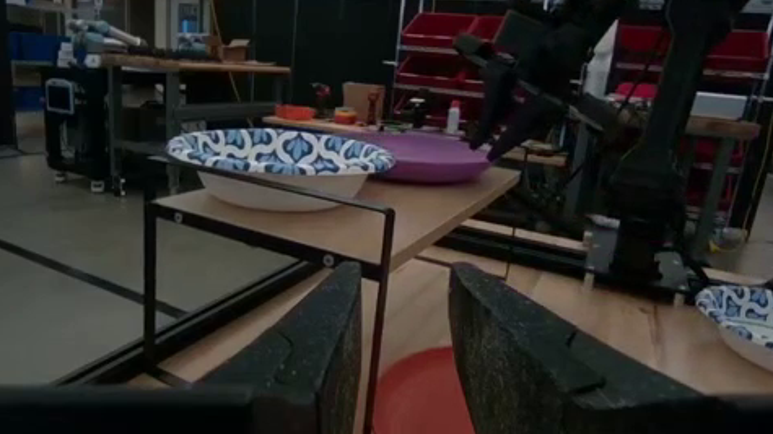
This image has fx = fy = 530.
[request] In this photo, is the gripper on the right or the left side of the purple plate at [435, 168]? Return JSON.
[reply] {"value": "left"}
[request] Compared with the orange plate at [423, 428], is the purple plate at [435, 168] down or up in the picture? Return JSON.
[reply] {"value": "up"}
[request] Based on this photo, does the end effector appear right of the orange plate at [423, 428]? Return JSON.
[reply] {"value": false}
